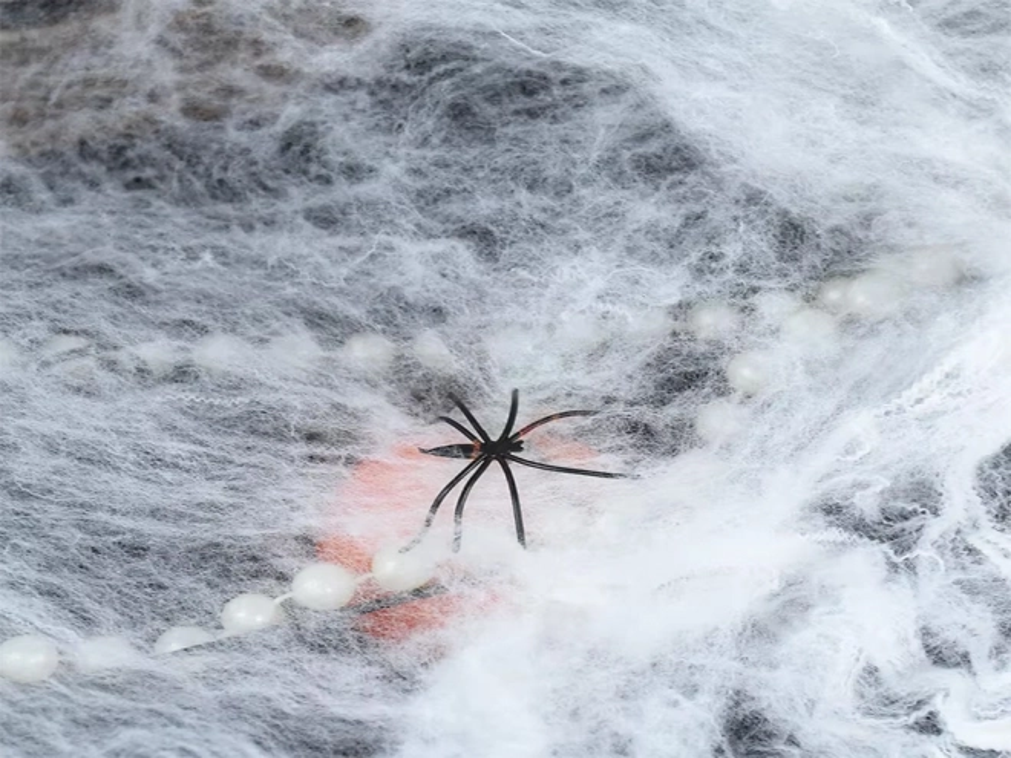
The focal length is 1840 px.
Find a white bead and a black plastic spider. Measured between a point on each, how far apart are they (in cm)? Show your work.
White bead: pixel (323, 587), depth ≈ 36.3 cm
Black plastic spider: pixel (487, 457), depth ≈ 35.9 cm
Offset in the image plane ≈ 4.1 cm
Depth offset = 36.3 - 35.9 = 0.4 cm
Straight-line distance = √(offset in the image plane² + depth offset²) = √(4.1² + 0.4²) = 4.1 cm
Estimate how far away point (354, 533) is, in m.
0.372
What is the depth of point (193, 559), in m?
0.371
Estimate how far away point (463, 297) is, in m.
0.402
